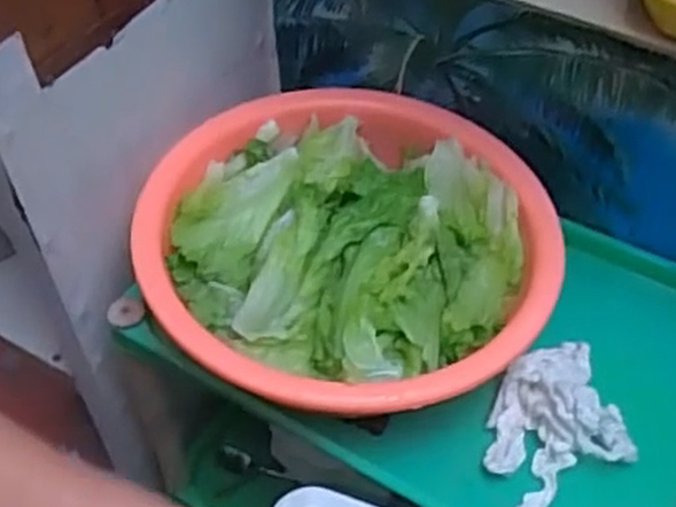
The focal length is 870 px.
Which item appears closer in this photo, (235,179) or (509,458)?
(509,458)

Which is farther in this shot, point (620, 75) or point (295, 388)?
point (620, 75)

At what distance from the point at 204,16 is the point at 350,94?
149mm

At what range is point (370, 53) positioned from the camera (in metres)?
0.787

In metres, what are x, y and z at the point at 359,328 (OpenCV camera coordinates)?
(0.016, 0.055, 0.642)

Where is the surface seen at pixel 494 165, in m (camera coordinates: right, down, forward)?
(0.134, -0.076, 0.755)

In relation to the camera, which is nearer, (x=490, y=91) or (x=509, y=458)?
(x=509, y=458)

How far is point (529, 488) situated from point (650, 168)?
0.276 m

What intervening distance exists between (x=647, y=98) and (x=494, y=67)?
0.128 meters

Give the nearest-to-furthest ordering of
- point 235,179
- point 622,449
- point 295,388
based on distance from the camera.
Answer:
1. point 295,388
2. point 622,449
3. point 235,179

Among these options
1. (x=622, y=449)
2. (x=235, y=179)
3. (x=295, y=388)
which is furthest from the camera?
(x=235, y=179)

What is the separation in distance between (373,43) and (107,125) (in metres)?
0.250

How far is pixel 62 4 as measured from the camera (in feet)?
1.925

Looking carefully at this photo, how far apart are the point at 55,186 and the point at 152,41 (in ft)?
0.459

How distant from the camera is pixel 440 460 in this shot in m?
0.672

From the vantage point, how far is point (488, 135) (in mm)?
773

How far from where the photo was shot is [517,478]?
2.154ft

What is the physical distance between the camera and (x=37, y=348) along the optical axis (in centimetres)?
88.0

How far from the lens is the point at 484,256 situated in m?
0.700

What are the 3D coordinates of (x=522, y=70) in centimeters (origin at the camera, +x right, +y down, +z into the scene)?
(15.1, -15.0, 71.6)

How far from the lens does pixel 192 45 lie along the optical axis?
746 mm

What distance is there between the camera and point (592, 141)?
28.93 inches

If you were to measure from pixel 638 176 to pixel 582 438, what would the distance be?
227mm
